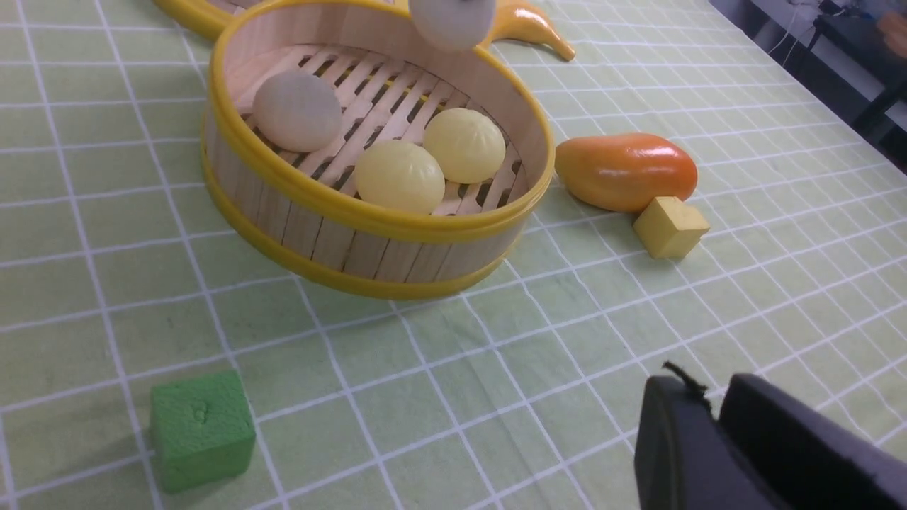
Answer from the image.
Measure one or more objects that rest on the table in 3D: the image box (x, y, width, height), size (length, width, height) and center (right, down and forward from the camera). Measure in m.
green block: [151, 370, 105, 124]; [0.036, 0.036, 0.033]; [-0.109, 0.077, 0.273] m

